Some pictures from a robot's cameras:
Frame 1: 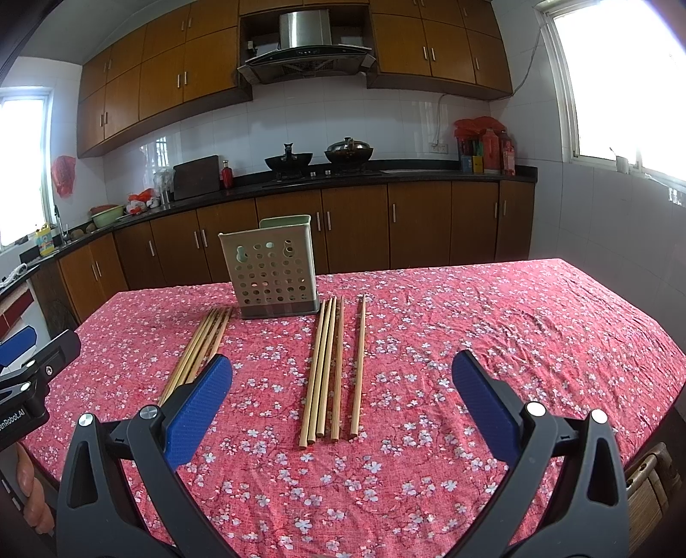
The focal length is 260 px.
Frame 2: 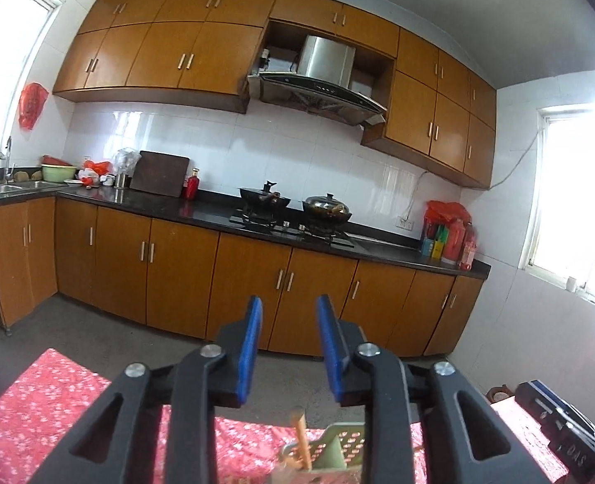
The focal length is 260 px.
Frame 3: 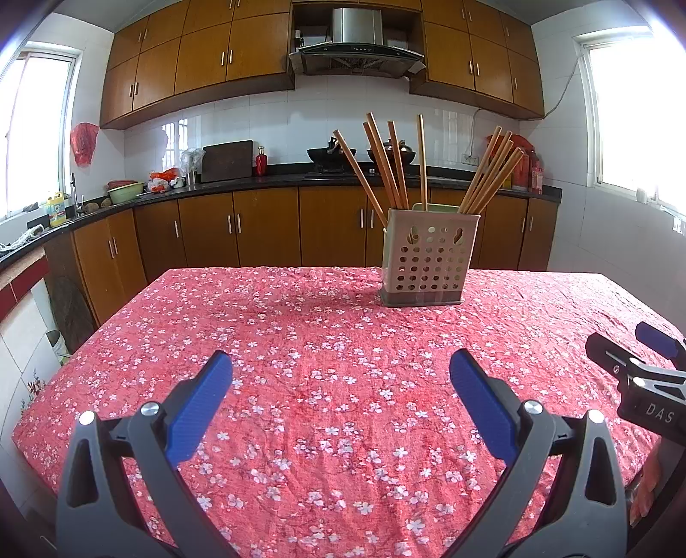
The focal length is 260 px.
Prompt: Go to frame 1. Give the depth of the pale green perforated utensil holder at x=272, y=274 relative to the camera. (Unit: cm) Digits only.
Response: 37.7

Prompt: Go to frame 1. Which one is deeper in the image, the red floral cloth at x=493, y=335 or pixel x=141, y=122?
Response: pixel x=141, y=122

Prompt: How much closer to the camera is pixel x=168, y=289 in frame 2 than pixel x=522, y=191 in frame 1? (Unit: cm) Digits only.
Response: 23.4

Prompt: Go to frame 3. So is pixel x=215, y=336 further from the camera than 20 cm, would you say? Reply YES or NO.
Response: YES.

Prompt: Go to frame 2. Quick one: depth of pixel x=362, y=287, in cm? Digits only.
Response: 141.6

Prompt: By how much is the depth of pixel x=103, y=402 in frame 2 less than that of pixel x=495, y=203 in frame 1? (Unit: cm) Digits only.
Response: 146.5

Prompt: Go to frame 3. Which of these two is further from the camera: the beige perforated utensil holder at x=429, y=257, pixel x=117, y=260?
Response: pixel x=117, y=260

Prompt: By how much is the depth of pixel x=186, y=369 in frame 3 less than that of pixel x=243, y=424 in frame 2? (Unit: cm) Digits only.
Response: 9.5

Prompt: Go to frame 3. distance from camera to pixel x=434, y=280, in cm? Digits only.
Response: 36.9

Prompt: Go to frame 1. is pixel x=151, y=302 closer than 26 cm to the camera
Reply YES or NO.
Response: NO.

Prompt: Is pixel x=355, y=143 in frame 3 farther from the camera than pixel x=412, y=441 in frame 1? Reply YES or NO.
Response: YES.

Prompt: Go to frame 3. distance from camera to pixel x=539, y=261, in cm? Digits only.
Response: 165.5

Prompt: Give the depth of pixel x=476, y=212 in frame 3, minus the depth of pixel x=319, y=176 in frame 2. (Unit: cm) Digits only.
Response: -148.2

